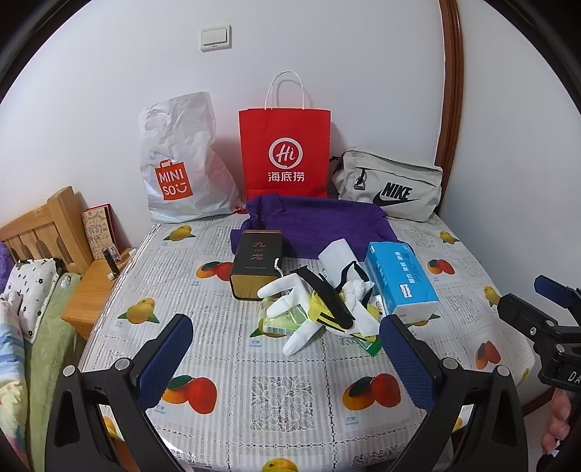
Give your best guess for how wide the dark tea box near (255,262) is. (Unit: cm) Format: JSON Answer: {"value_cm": 6.8}
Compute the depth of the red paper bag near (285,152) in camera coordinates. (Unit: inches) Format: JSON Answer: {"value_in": 20.7}
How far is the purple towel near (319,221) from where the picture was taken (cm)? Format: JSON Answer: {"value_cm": 55.8}
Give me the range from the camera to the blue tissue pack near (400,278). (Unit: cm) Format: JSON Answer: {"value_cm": 33.0}
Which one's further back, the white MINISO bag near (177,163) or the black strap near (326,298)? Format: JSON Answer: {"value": "white MINISO bag"}
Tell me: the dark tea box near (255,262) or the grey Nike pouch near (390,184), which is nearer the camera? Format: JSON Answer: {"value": "dark tea box"}
